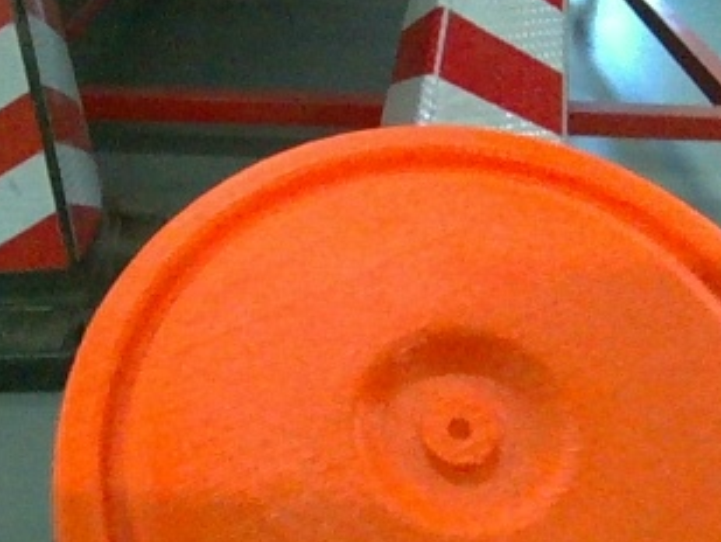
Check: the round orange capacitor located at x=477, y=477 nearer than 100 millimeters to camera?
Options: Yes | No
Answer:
Yes
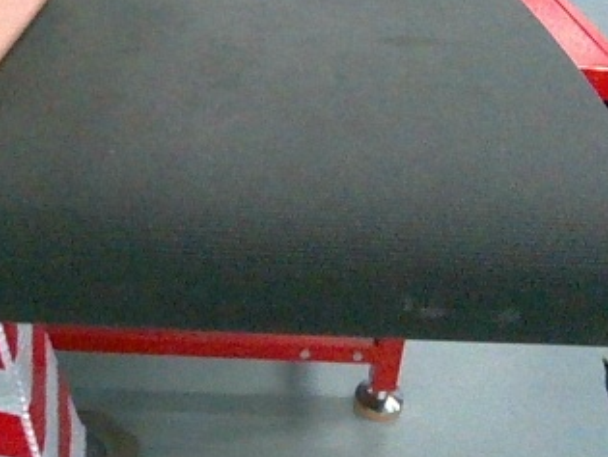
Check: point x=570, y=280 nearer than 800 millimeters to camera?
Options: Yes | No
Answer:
Yes
